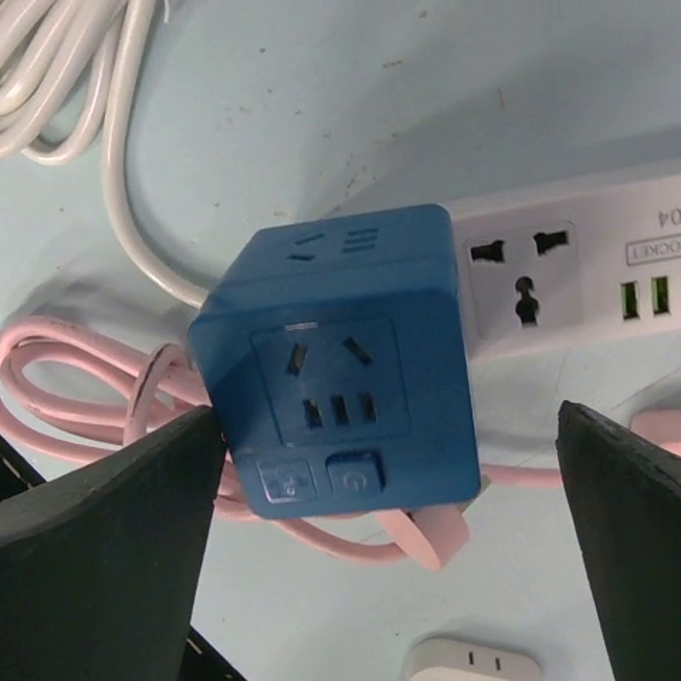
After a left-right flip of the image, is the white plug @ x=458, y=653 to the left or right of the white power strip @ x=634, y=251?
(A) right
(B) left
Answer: A
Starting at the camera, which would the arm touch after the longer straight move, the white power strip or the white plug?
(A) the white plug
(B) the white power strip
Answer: A
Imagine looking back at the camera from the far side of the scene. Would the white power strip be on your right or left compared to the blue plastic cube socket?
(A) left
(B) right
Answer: A
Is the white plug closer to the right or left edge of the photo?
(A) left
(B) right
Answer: B
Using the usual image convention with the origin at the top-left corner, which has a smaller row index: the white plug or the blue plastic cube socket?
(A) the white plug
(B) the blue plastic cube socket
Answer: B
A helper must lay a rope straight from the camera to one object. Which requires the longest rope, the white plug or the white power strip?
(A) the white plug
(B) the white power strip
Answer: A
